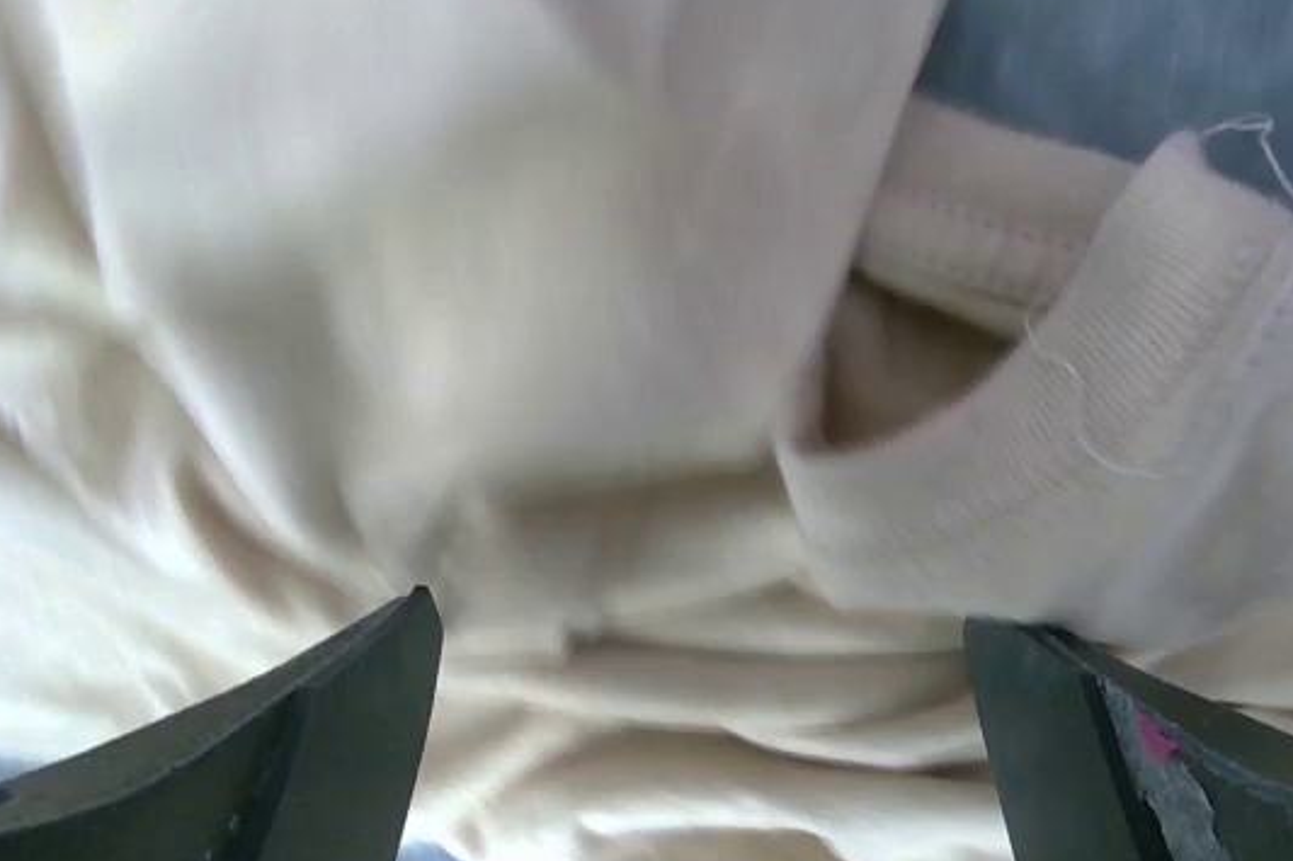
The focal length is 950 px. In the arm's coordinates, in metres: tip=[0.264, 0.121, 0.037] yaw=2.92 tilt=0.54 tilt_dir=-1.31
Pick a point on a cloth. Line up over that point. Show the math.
Cloth: at (403, 243)
Where the gripper would land: (711, 596)
Error right in the image: about -0.049 m
Error up in the image: about 0.055 m
Image right, in the arm's axes = (cos(yaw), sin(yaw)) = (cos(2.92), sin(2.92)) = (-0.976, 0.220)
Image up, in the arm's axes = (-sin(yaw), cos(yaw)) = (-0.220, -0.976)
Move = error right * image right + error up * image up = -0.049 * (-0.976, 0.220) + 0.055 * (-0.220, -0.976) = (0.036, -0.064) m
Target = tip + move = (0.264, 0.121) + (0.036, -0.064) = (0.300, 0.057) m
Length of the move = sqrt(0.036^2 + (-0.064)^2) = 0.073 m
Lined up to begin with (within 0.02 m)? 0.073 >= 0.02, so no
